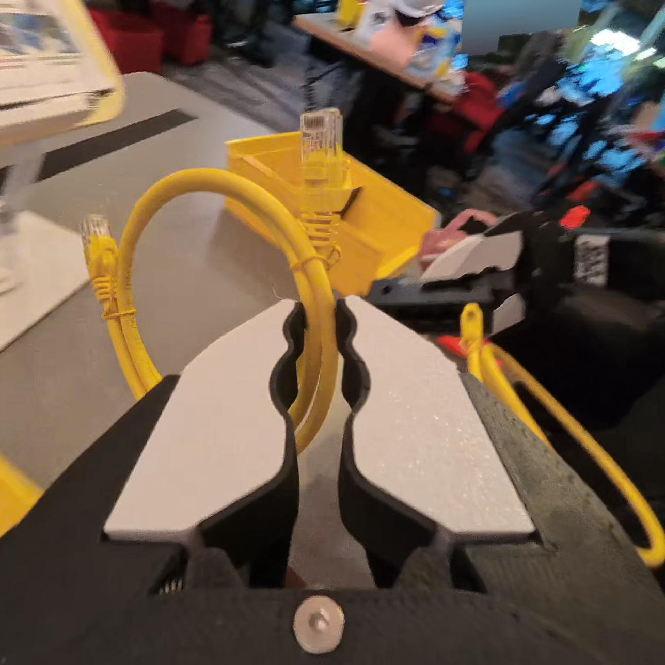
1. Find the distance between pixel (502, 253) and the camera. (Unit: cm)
Looks like 31 centimeters.
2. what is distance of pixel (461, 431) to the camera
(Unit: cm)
I'd estimate 8 centimeters.
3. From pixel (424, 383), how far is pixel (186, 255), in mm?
The distance is about 519 millimeters.
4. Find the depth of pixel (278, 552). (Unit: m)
It's 0.33 meters away.
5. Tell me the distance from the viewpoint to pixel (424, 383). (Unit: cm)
Roughly 9 centimeters.
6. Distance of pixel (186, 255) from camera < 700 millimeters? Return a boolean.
true
